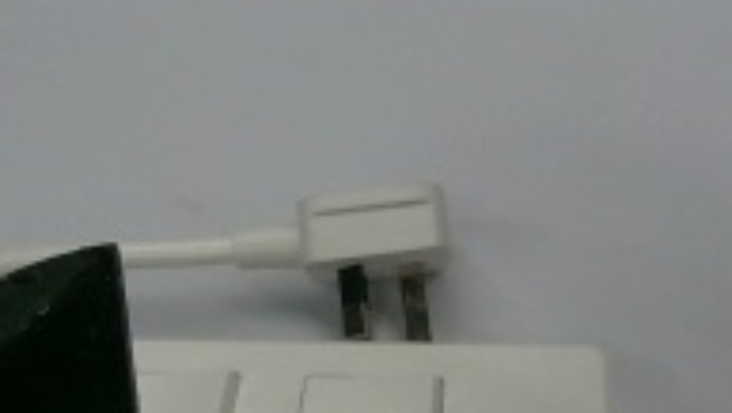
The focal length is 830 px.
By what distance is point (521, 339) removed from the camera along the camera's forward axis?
0.669 ft

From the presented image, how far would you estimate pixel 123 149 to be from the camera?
27.3cm

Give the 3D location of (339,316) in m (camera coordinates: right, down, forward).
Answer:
(-0.006, 0.029, 0.216)

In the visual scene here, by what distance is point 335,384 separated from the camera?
0.572 feet

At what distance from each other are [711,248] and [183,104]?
17.4 cm

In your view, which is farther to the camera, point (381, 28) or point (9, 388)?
point (381, 28)

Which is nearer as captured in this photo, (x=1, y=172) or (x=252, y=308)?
(x=252, y=308)

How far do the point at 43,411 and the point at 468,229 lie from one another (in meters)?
0.163

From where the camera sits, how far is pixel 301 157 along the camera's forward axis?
0.846ft

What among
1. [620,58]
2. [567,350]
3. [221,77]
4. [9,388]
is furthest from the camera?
[221,77]

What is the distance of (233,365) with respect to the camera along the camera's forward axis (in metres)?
0.182

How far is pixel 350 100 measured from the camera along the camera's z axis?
0.272 meters

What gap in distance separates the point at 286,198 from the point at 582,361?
109mm

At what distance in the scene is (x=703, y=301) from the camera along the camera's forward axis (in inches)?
7.97

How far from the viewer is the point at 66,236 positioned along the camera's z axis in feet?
0.822

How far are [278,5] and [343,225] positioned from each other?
0.146m

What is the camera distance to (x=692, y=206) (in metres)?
0.222

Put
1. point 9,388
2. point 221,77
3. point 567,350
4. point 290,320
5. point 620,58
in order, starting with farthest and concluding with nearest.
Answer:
1. point 221,77
2. point 620,58
3. point 290,320
4. point 567,350
5. point 9,388

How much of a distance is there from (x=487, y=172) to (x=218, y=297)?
85mm

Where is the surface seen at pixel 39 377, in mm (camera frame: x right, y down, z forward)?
(-29, 15, 77)

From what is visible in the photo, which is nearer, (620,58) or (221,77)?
(620,58)

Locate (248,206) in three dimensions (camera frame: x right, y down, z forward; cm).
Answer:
(-3.4, 0.0, 24.8)

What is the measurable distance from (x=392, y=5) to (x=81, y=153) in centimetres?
11.9
